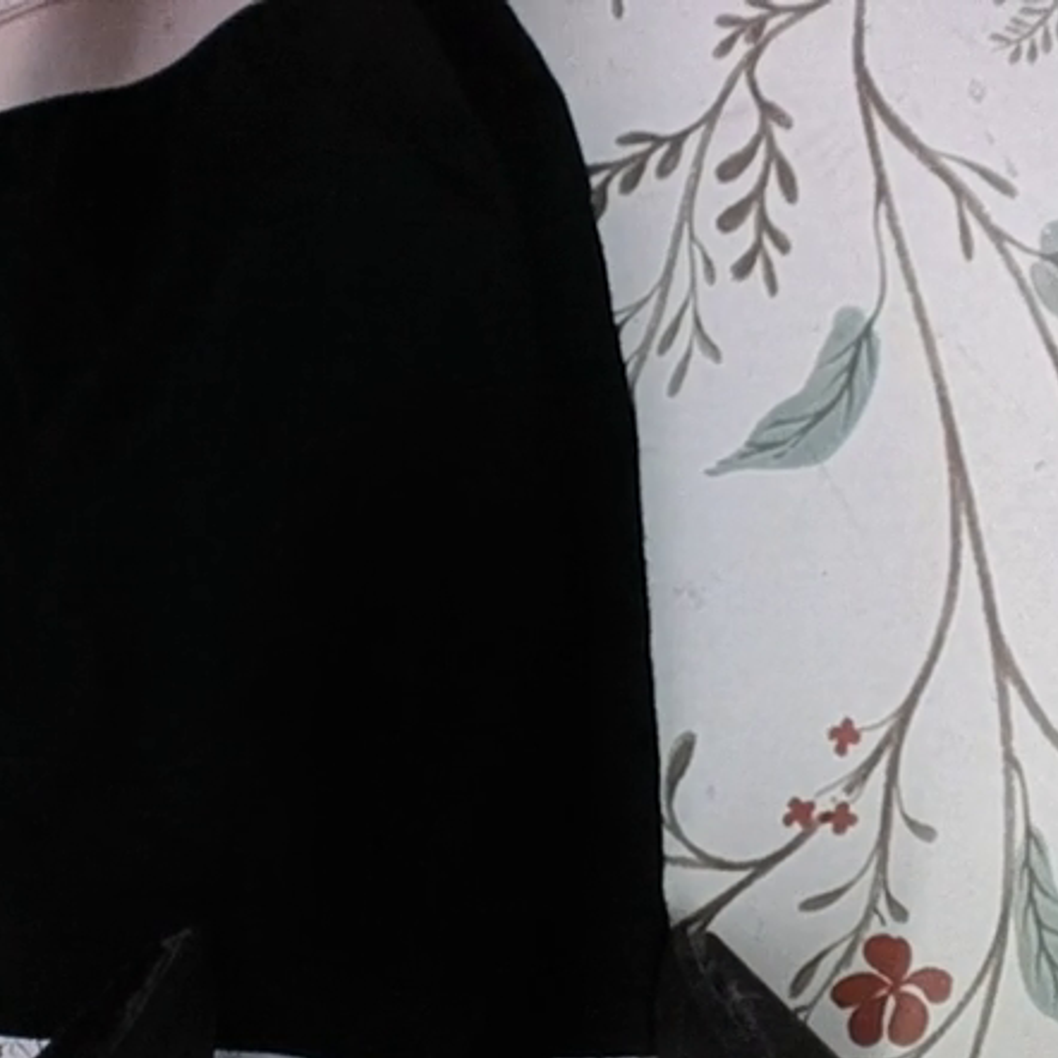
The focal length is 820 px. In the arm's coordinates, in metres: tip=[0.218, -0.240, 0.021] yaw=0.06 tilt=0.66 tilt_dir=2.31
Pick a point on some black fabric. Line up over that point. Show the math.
Black fabric: pixel (257, 597)
Where the gripper would land: (467, 950)
Error right in the picture ≈ -0.033 m
Error up in the picture ≈ 0.048 m
Picture right, in the arm's axes = (cos(yaw), sin(yaw)) = (cos(0.06), sin(0.06)) = (0.998, 0.060)
Picture up, in the arm's axes = (-sin(yaw), cos(yaw)) = (-0.060, 0.998)
Move = error right · picture right + error up · picture up = -0.033 · (0.998, 0.060) + 0.048 · (-0.060, 0.998) = (-0.036, 0.046) m
Target = tip + move = (0.218, -0.240) + (-0.036, 0.046) = (0.182, -0.194) m
Distance to move = √((-0.036)² + 0.046²) = 0.058 m
Lined up to begin with (within 0.02 m)? 0.058 ≥ 0.02, so no
